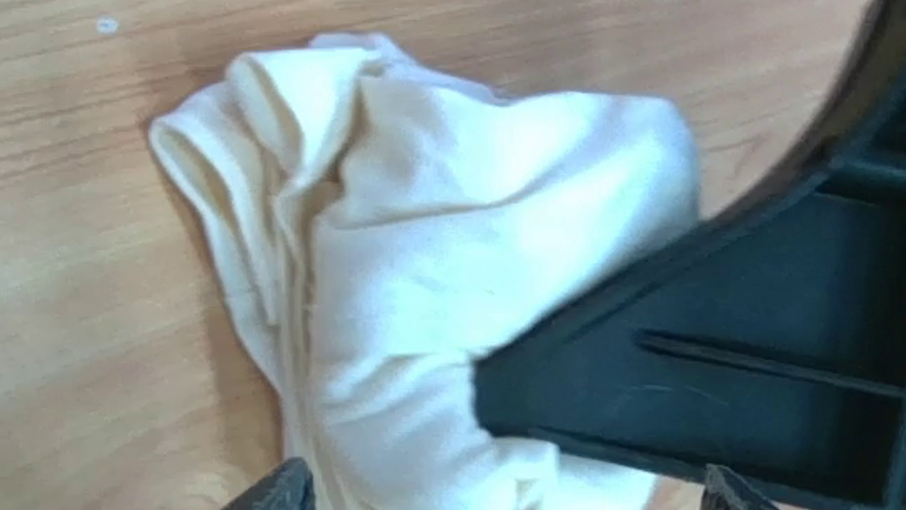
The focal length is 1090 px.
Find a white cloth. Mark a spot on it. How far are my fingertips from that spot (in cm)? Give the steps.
Where the fingertips would meet: pixel (504, 492), depth ≈ 14.9 cm
White cloth: pixel (417, 204), depth ≈ 19.0 cm
Forward = object depth - fingertip depth = 19.0 - 14.9 = 4.1 cm
Right of the fingertips ≈ -1.6 cm
Down from the fingertips ≈ -4.5 cm
Distance = √(forward² + right² + down²) = √(4.1² + (-1.6)² + (-4.5)²) = 6.3 cm
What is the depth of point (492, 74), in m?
0.26
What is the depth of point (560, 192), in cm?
19.2
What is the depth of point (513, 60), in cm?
26.1
